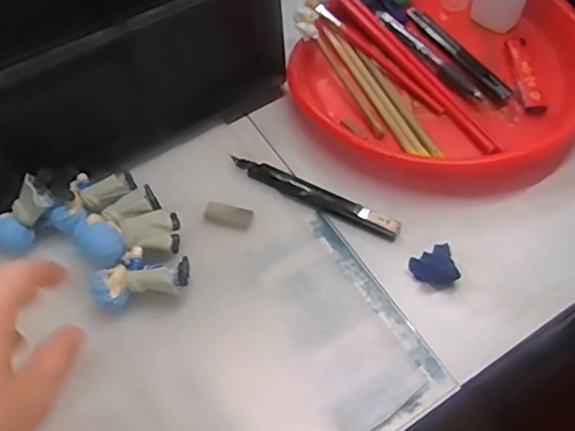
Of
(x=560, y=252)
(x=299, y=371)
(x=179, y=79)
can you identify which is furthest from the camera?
(x=179, y=79)

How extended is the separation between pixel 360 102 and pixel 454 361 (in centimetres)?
22.4

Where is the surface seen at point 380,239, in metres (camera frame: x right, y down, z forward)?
(0.067, 0.018, 0.411)

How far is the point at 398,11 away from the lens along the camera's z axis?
0.52 metres

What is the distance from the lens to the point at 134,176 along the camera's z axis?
17.21 inches

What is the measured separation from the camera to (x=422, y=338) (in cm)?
37.5

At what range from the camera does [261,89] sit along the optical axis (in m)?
0.47

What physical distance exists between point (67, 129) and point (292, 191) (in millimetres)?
171

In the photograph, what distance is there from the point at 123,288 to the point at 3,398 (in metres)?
0.15

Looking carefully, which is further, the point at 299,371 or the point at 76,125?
the point at 76,125

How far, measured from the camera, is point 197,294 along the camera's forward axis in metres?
0.39

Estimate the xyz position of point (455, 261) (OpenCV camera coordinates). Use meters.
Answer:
(0.118, 0.032, 0.396)

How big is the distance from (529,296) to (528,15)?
0.874ft

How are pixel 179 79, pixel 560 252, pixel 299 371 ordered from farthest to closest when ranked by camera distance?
pixel 179 79 > pixel 560 252 > pixel 299 371

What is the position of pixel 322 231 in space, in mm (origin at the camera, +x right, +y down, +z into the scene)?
(26, 12, 417)

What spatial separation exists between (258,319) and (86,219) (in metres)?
0.14

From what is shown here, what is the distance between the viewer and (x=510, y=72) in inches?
18.65

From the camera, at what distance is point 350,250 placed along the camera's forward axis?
41.0cm

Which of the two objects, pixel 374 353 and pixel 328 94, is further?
pixel 328 94

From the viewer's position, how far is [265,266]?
1.308ft

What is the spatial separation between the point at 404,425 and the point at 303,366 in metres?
0.07

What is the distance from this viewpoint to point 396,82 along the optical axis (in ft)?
1.58
